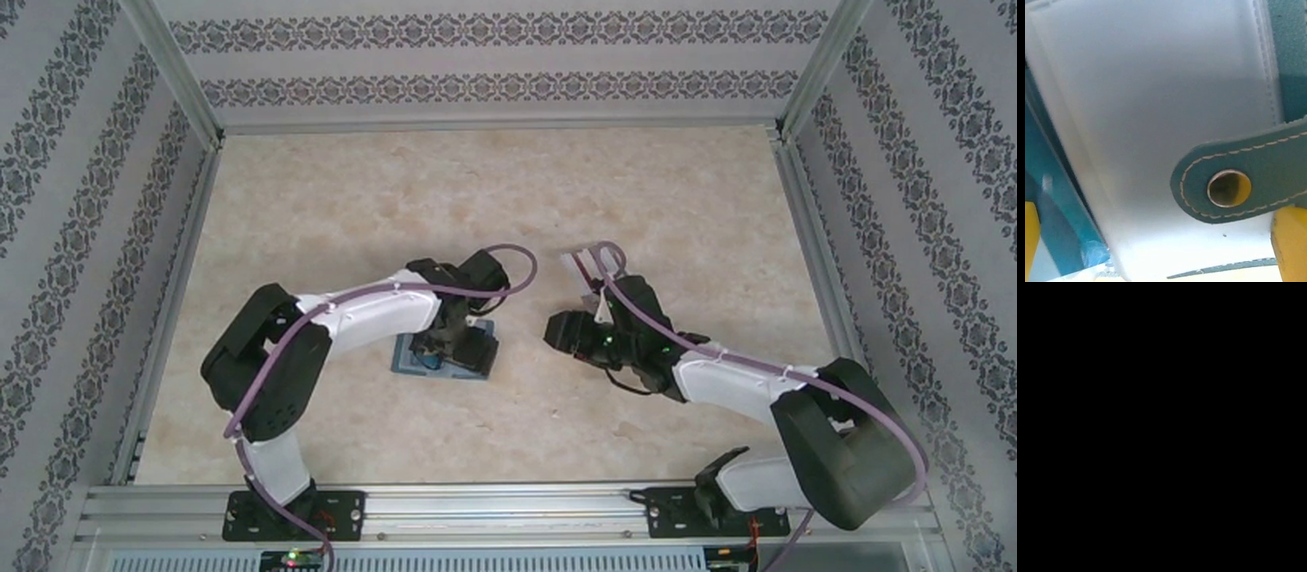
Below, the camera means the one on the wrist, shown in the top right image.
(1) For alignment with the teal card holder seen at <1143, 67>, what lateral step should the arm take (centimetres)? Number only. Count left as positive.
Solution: +0.3
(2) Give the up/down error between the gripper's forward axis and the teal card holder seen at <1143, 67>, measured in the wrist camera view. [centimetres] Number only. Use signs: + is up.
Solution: +4.7
